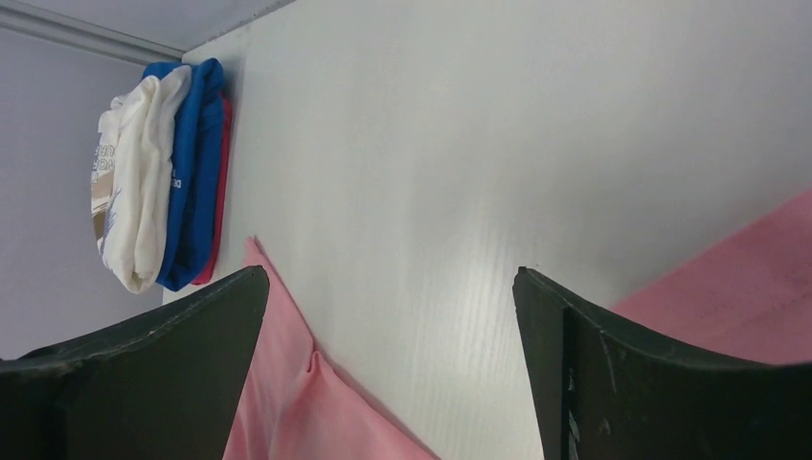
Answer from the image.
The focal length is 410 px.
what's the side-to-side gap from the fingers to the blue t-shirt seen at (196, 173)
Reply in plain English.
19.8 centimeters left to line up with the blue t-shirt seen at (196, 173).
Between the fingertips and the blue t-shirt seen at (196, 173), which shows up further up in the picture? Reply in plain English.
The blue t-shirt seen at (196, 173) is further up in the picture.
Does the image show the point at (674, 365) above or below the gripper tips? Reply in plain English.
The point at (674, 365) appears below the gripper tips in the image.
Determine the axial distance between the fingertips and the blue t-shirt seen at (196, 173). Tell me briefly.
Around 21.8 centimeters to go.
